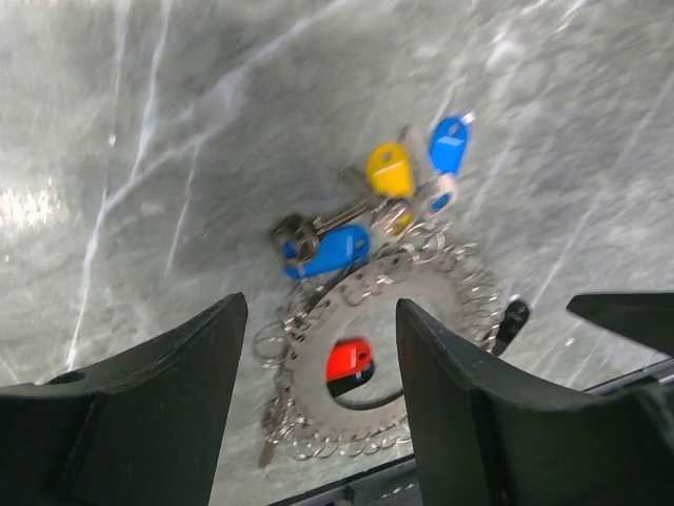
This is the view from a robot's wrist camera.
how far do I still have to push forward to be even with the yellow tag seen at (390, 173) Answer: Roughly 8.0 cm.
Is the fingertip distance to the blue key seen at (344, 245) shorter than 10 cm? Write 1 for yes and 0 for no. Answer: 1
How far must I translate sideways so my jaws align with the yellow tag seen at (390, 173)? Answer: 3.2 cm right.
